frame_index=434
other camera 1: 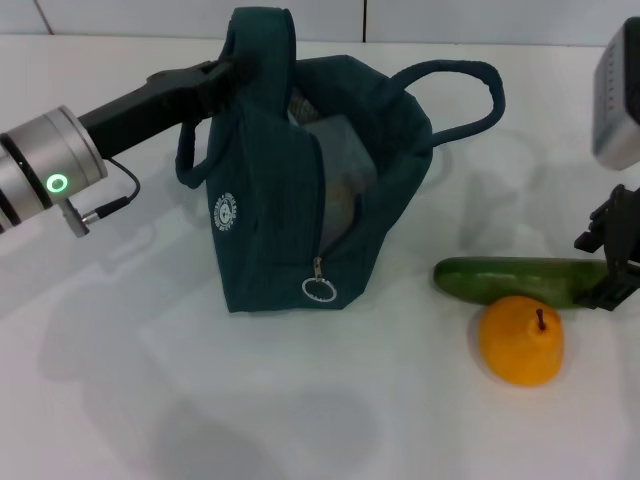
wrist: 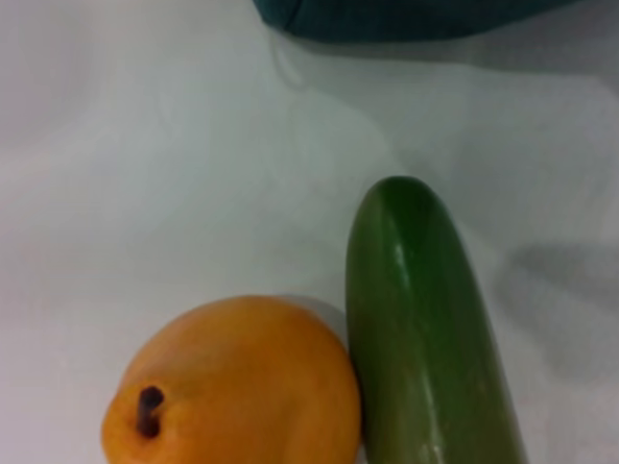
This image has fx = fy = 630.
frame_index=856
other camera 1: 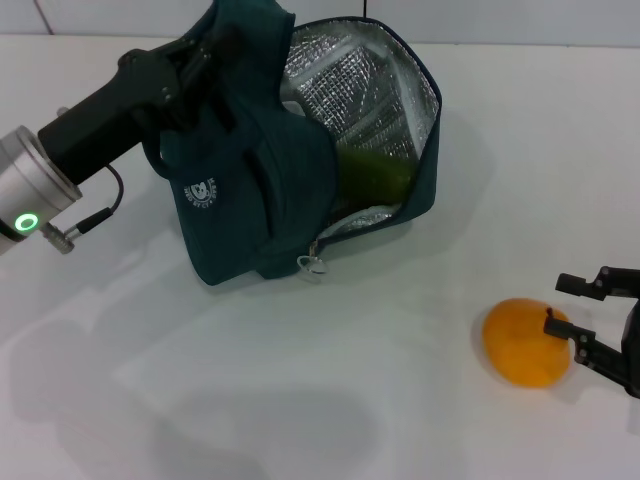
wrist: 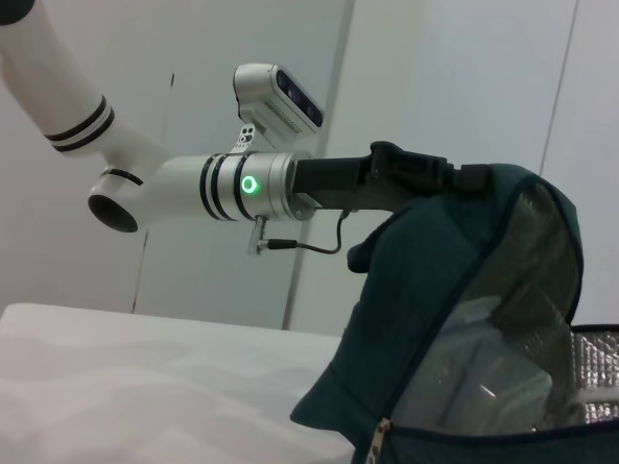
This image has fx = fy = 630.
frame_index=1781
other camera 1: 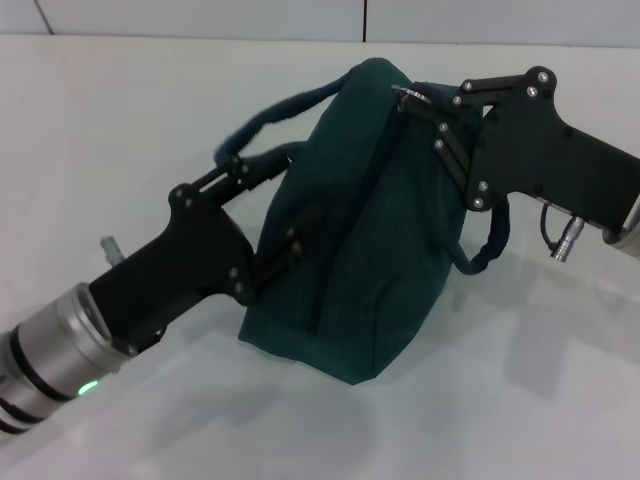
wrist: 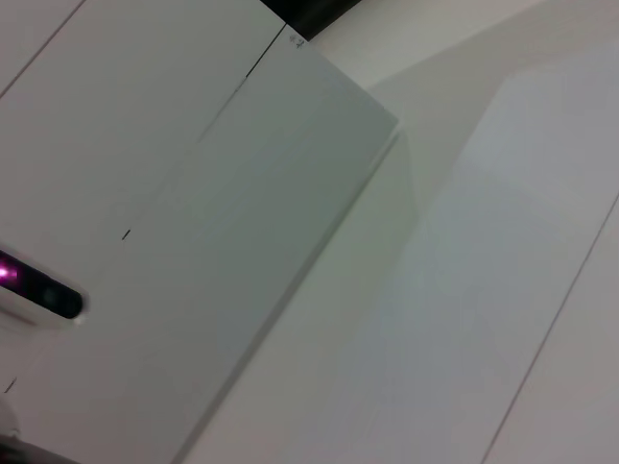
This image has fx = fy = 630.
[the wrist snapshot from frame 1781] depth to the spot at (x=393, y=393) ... 31.4 inches
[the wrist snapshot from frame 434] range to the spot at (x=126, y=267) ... 9.3 inches
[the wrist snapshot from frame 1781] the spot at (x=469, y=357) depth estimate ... 28.5 inches
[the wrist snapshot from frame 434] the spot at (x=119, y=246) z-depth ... 9.4 inches
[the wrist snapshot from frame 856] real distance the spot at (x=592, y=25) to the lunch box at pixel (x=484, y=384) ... 17.8 inches
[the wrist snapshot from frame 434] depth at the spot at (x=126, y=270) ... 9.3 inches
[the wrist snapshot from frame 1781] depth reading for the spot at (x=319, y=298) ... 44.1 inches
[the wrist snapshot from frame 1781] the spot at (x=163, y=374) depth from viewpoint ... 46.4 inches
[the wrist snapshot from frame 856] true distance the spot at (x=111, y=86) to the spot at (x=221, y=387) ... 31.9 inches
